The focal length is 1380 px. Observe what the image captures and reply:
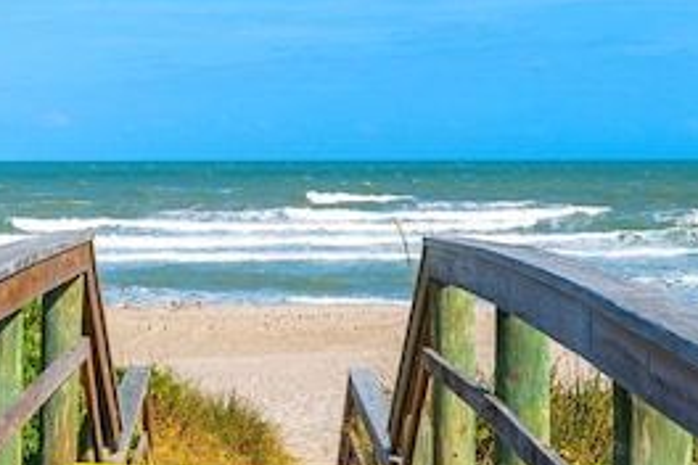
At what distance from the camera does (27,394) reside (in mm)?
3940

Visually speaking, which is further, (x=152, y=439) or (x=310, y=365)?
(x=310, y=365)

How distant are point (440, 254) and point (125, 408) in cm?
242

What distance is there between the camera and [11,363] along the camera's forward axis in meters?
4.01

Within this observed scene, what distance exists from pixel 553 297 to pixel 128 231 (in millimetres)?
36124

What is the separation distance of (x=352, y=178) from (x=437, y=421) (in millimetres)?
67611

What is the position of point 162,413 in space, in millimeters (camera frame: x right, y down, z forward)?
(-1301, 1261, 9619)

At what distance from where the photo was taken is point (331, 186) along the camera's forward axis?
2443 inches

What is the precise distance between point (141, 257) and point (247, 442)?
74.0 feet

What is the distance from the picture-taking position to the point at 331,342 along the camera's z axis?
18696 millimetres

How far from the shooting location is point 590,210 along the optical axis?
4620cm

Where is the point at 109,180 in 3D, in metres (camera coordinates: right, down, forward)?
(-11.91, -2.55, 67.92)

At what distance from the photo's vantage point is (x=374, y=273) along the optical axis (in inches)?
1125

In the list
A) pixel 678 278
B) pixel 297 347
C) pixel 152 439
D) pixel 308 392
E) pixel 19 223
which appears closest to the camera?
pixel 152 439

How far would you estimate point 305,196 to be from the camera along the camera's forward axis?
52.0 meters

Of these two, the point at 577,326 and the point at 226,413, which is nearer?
the point at 577,326

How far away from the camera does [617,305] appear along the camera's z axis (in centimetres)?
280

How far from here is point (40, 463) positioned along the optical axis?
537cm

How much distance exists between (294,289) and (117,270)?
16.5 ft

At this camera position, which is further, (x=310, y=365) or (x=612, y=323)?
(x=310, y=365)

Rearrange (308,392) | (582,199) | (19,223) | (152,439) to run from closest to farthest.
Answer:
(152,439), (308,392), (19,223), (582,199)

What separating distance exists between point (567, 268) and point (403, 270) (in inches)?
985

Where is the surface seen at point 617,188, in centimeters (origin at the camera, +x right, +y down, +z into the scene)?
(1130, -187, 5898)
